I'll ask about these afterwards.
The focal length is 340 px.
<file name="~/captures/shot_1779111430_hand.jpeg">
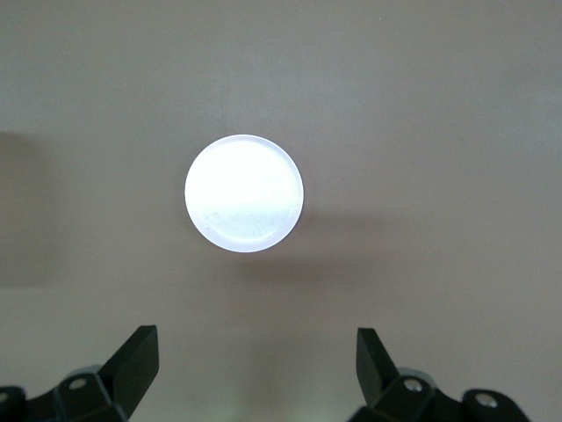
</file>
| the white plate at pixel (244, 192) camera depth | 54 centimeters. |
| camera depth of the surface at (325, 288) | 58 centimeters. |
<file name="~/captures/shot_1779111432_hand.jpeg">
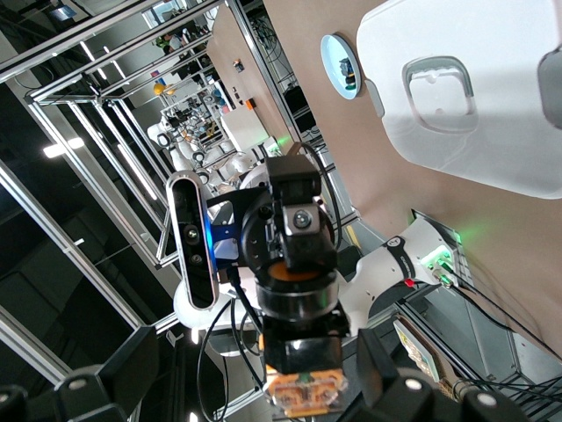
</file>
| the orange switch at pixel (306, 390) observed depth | 20 centimeters. |
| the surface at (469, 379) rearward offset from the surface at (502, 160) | 114 centimeters. |
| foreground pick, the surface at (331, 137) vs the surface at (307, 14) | The surface at (307, 14). |
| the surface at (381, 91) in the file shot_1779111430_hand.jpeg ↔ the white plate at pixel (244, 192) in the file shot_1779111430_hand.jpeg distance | 26 centimeters. |
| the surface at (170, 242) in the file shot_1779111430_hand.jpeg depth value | 56 centimeters. |
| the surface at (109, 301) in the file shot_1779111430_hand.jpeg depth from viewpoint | 58 centimeters. |
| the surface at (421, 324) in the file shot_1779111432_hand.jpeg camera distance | 179 centimeters. |
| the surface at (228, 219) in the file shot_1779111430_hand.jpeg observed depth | 55 centimeters. |
